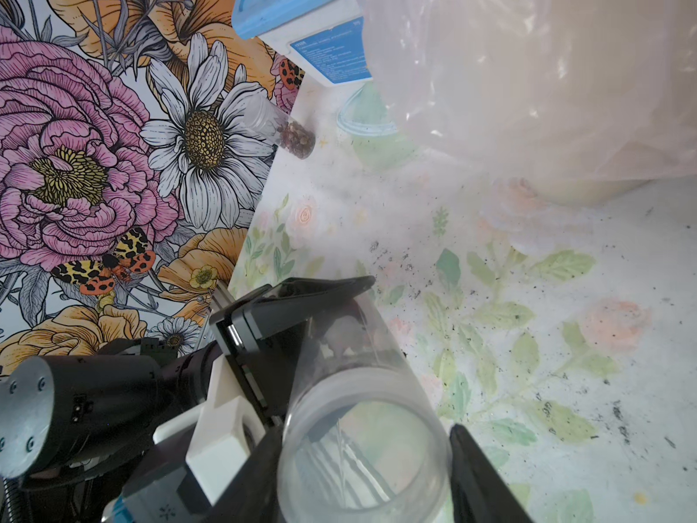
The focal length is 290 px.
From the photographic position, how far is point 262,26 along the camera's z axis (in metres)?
0.419

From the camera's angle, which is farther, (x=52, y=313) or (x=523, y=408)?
(x=52, y=313)

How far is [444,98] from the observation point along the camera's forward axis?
4.83 inches

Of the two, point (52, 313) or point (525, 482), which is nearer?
point (525, 482)

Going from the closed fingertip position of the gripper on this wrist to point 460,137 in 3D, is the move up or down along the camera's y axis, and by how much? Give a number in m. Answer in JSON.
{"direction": "up", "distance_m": 0.108}

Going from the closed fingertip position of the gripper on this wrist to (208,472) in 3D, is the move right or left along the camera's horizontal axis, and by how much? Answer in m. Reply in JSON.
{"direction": "left", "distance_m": 0.058}

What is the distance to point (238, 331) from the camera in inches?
7.22

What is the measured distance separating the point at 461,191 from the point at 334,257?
221 mm

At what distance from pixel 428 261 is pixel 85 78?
57.7 centimetres

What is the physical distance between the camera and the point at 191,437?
0.123 meters

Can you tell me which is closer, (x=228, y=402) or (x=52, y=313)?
(x=228, y=402)

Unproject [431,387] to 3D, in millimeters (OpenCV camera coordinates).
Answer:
(100, 142, 342)

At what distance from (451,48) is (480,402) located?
311mm

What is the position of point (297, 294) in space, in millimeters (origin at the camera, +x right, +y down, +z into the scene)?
(-32, 20, 188)

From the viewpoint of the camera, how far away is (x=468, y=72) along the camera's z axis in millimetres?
108

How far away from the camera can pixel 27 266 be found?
50.7cm

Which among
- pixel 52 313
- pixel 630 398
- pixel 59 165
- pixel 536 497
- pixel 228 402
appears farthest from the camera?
pixel 52 313

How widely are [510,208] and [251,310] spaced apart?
290mm

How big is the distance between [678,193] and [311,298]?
31.5 cm

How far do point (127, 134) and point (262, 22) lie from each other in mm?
304

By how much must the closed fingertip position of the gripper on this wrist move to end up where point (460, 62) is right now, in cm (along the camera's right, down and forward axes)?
(3.5, -12.1, 1.4)

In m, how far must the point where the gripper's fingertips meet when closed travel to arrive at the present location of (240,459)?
0.054

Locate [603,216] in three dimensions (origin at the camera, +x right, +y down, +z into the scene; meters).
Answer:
(0.240, -0.039, 0.264)

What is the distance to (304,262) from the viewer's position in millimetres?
539

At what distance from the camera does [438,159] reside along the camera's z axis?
39.2 centimetres

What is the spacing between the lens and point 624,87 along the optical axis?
99mm

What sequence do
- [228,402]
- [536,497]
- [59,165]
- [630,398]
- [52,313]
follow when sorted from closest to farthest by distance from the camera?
1. [228,402]
2. [630,398]
3. [536,497]
4. [59,165]
5. [52,313]
